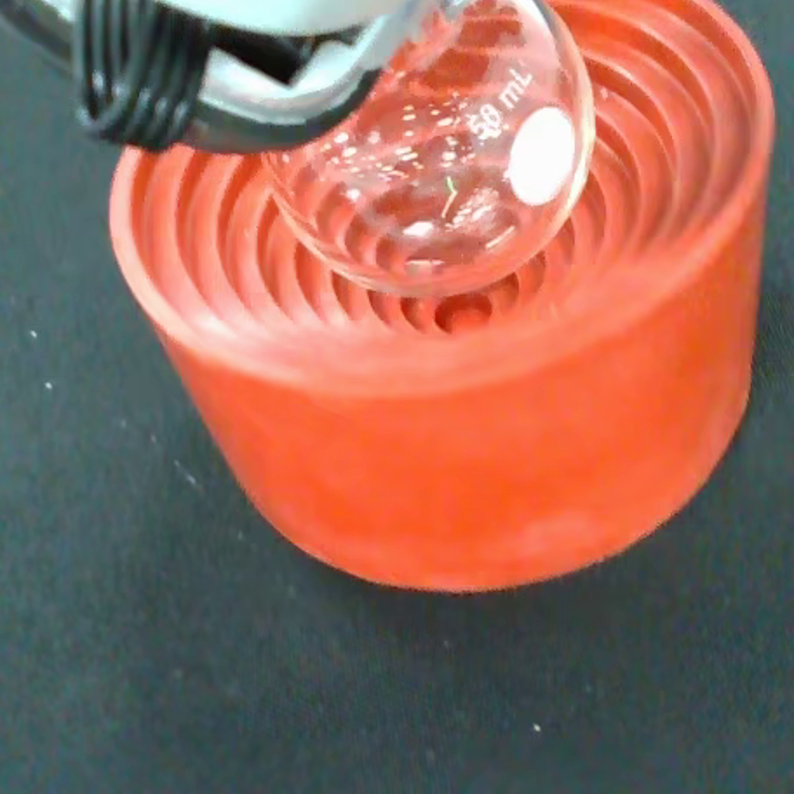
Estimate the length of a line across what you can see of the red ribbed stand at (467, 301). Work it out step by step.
Real size ≈ 8.6 cm
Endpoints: (212, 434), (772, 144)
Apparent size = sqrt((772 - 212)^2 + (434 - 144)^2) = 631 px
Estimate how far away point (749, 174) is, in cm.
13.7
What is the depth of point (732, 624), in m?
0.152
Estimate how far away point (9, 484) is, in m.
0.194
